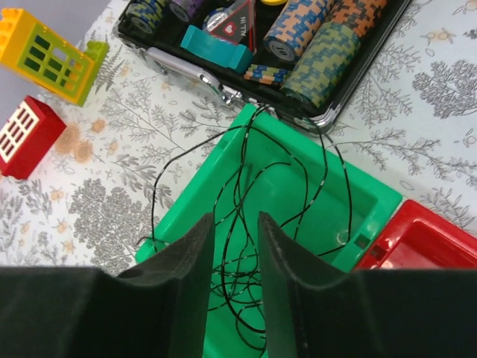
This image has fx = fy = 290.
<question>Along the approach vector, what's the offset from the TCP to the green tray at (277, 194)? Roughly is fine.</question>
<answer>approx. 8 cm</answer>
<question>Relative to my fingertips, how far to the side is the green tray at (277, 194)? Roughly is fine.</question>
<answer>right by 4 cm</answer>
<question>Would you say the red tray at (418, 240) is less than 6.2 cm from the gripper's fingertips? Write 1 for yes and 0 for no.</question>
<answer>0</answer>
